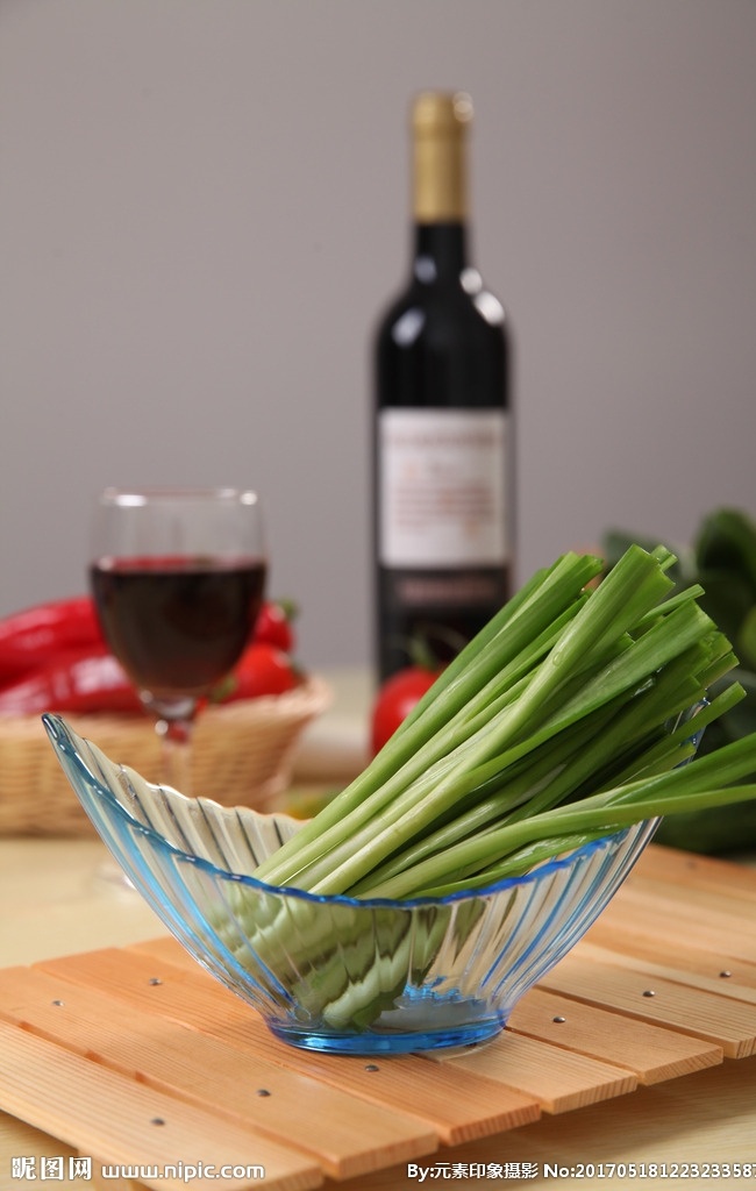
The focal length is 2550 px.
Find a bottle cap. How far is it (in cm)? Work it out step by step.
Location: (440, 155)
Endpoints: (439, 221), (442, 92)
Apparent span = sqrt((442 - 439)^2 + (221 - 92)^2) = 129 px
Physical span ≈ 6.8 cm
Depth = focal length * physical span / apparent span = 2550 * 6.8 / 129 = 134.4 cm
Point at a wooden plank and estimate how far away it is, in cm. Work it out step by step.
Location: (249, 1032)
Endpoints: (52, 960), (535, 1118)
Apparent span = sqrt((535 - 52)^2 + (1118 - 960)^2) = 508 px
Physical span ≈ 16.9 cm
Depth = focal length * physical span / apparent span = 2550 * 16.9 / 508 = 84.8 cm
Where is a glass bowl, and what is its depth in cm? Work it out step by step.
Location: (339, 939)
Endpoints: (86, 810), (543, 972)
Apparent span = sqrt((543 - 86)^2 + (972 - 810)^2) = 485 px
Physical span ≈ 15.8 cm
Depth = focal length * physical span / apparent span = 2550 * 15.8 / 485 = 83.1 cm
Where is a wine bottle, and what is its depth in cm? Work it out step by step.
Location: (440, 420)
Endpoints: (440, 658), (444, 97)
Apparent span = sqrt((444 - 440)^2 + (658 - 97)^2) = 561 px
Physical span ≈ 29.0 cm
Depth = focal length * physical span / apparent span = 2550 * 29.0 / 561 = 131.8 cm
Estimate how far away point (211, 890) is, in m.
0.824
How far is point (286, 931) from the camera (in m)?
0.818
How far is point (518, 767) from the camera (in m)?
0.845
